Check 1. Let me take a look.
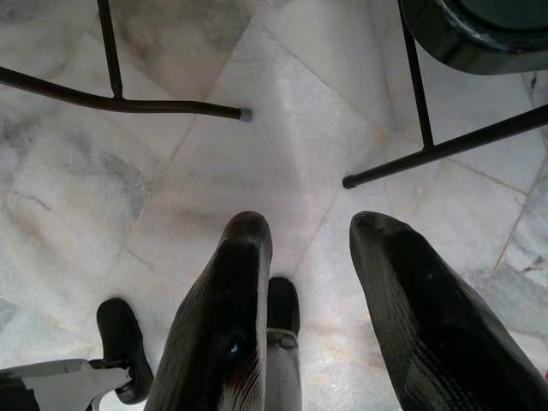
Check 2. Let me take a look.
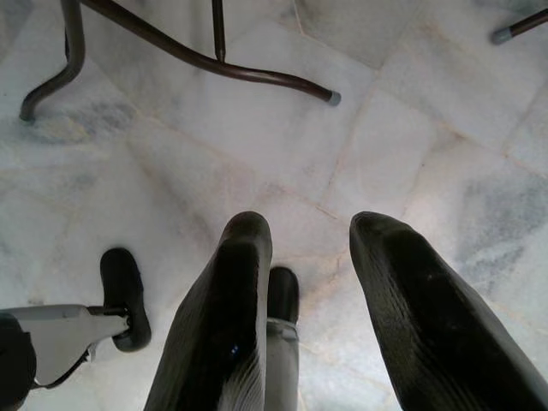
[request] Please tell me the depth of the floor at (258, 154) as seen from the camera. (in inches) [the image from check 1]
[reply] 27.1 inches
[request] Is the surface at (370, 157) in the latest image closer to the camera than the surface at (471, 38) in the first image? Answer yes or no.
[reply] no
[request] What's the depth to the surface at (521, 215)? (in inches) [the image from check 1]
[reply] 25.9 inches
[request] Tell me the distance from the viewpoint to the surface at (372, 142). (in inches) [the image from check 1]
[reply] 26.7 inches
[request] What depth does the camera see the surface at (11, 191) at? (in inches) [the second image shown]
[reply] 27.9 inches
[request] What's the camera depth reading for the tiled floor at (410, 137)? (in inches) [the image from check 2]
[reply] 26.5 inches
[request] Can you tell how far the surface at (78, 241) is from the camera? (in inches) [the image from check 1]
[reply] 27.2 inches
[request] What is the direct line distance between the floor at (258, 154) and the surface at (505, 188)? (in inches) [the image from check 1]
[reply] 18.9 inches
